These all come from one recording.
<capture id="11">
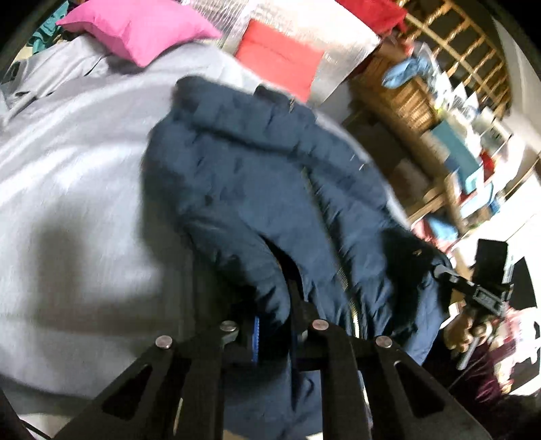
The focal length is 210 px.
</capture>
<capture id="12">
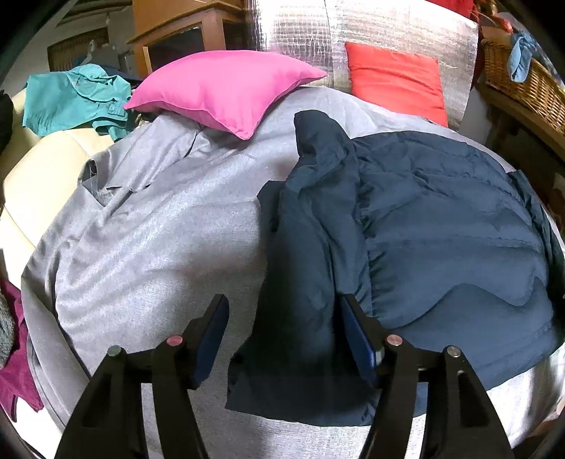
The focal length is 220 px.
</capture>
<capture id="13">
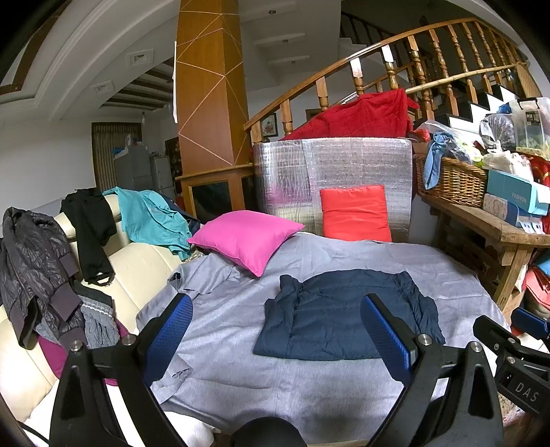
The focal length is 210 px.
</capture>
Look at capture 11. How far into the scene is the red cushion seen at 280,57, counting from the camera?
I'd say 66.1 cm.
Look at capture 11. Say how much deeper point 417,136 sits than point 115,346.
Point 417,136 is farther by 49.7 cm.
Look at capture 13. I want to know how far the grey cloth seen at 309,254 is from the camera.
It's 95.1 cm away.
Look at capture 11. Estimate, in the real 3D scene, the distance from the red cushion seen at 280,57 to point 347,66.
About 41.5 cm, straight-line.
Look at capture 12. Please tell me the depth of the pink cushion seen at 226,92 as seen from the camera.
Somewhere near 32.0 cm.
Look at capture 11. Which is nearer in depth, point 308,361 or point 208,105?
That would be point 308,361.
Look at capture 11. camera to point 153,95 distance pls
It's 26.0 cm away.
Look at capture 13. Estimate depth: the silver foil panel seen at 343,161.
The camera is 119.5 cm from the silver foil panel seen at 343,161.
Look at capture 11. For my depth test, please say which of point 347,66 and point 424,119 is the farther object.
Point 347,66, I'd say.
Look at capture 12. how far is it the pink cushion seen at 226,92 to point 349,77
It comes to 69.9 cm.
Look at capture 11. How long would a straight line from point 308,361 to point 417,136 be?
About 88.1 cm, straight-line.
